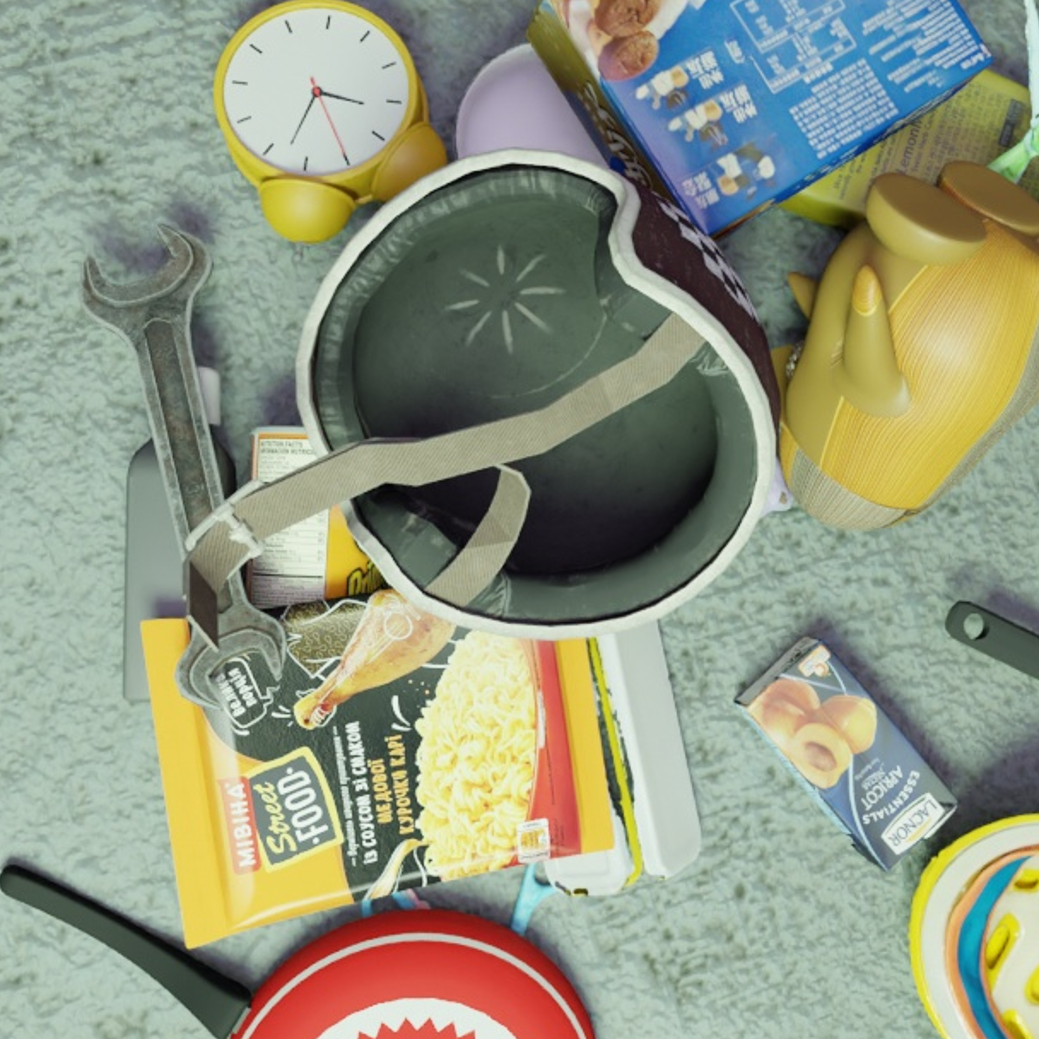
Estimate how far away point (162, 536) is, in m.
0.81
